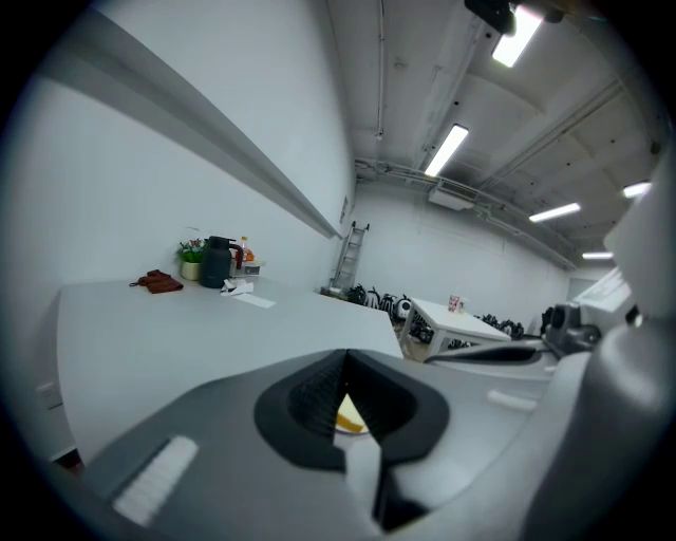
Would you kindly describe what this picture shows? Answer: A wide-angle view past a dark gripper shows a white table with a potted plant, a dark jug and a few other items along a wall, in a large white room with another table and assorted equipment in the background.
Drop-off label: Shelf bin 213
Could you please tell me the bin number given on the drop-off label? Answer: The drop-off label gives bin number 213.
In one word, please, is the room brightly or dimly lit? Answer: Brightly
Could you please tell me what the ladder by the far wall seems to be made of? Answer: Metal, likely aluminium
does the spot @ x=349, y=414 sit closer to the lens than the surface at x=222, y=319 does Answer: yes
